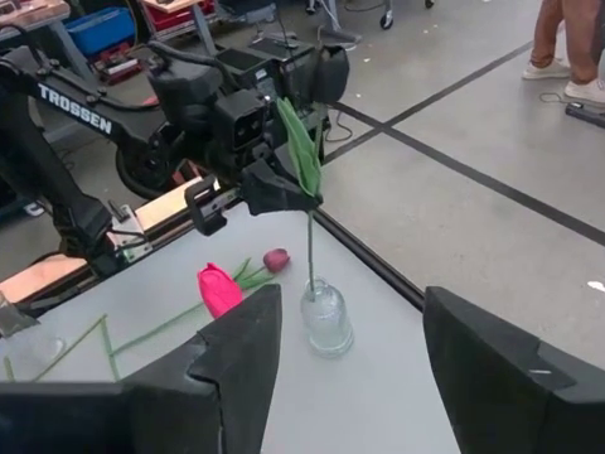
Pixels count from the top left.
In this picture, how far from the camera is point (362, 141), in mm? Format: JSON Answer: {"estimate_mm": 2463}
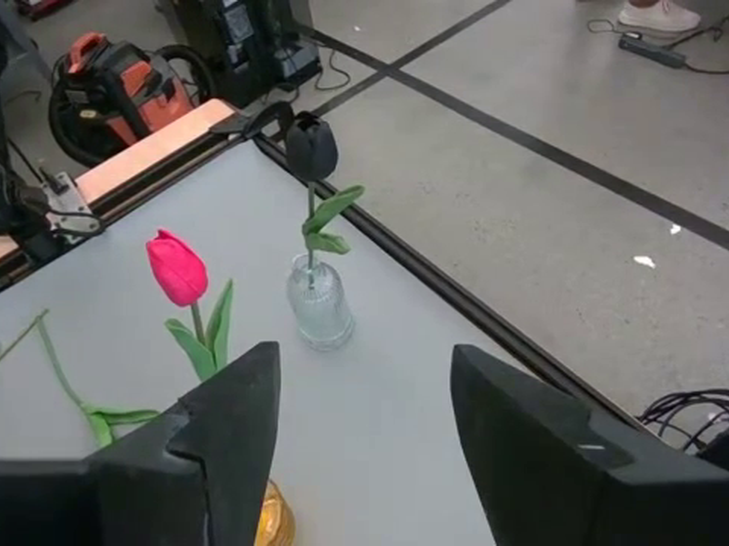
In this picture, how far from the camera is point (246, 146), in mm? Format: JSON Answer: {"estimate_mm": 802}
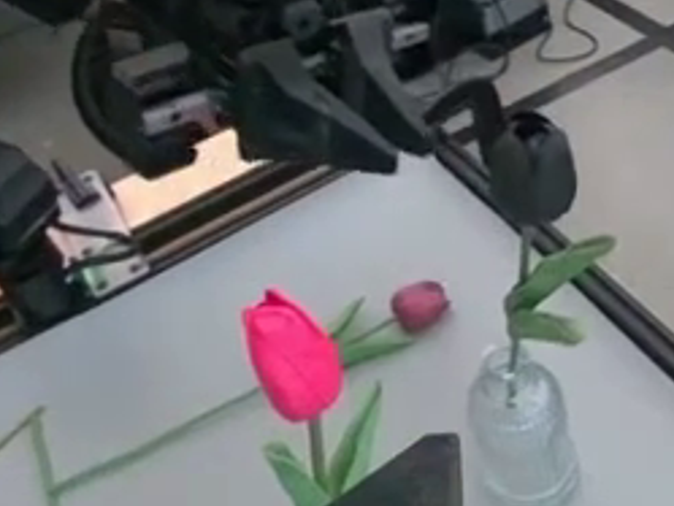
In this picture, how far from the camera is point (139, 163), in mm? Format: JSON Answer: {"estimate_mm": 416}
